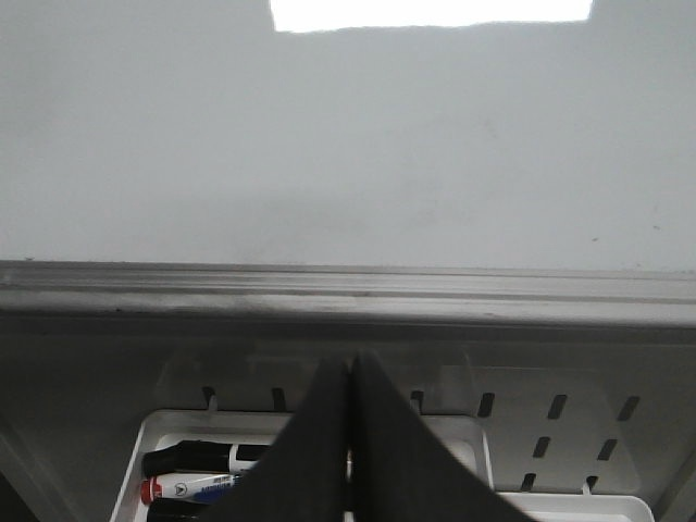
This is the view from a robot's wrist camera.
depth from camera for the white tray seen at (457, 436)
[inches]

That's 12.3 in.

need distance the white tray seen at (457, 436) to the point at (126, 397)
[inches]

That's roughly 7.7 in.

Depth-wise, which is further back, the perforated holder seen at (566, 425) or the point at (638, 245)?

The perforated holder seen at (566, 425) is further away.

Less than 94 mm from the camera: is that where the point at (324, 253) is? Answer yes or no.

No

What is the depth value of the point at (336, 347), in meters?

It's roughly 0.206 m from the lens.

